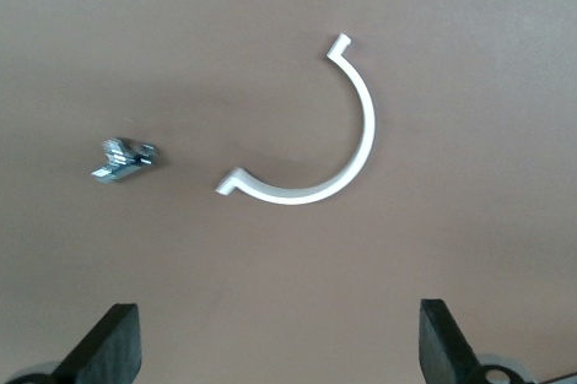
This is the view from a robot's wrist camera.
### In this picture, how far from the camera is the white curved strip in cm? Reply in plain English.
I'd say 46.9 cm.

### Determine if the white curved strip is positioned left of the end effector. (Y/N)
Y

